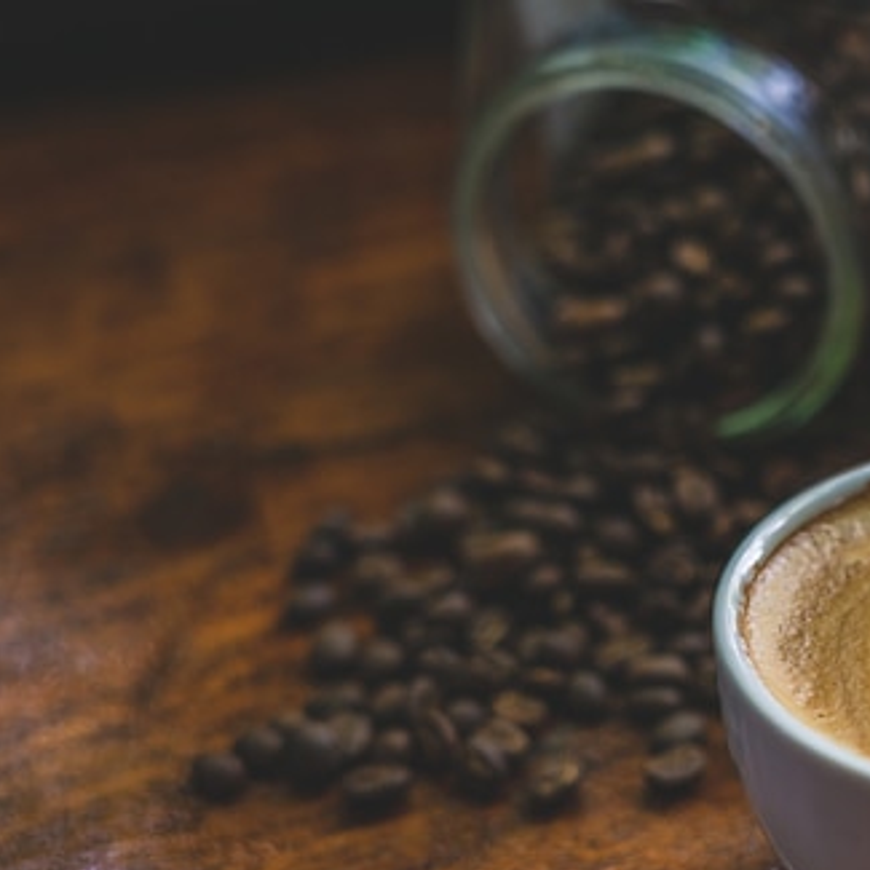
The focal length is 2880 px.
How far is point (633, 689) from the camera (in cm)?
55.8
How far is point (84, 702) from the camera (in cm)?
56.6
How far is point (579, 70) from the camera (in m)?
0.608
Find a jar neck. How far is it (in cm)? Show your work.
Position in the image: (705, 92)
Opposite edges: (469, 129), (860, 263)
Size in the image = √((860 − 469)² + (263 − 129)²) = 413 px
True size ≈ 8.8 cm
Depth = focal length × true size ÷ size in the image = 2880 × 8.8 ÷ 413 = 61.4 cm
